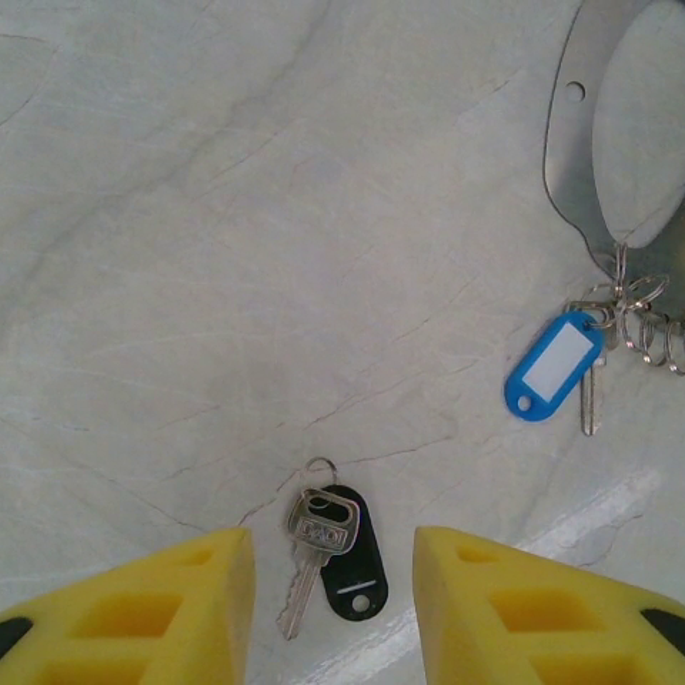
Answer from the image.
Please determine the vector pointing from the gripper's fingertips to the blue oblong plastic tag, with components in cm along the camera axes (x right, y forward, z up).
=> (9.3, 12.6, 3.3)
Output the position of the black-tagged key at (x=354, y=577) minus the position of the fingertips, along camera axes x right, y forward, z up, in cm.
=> (0.8, 10.6, -4.8)
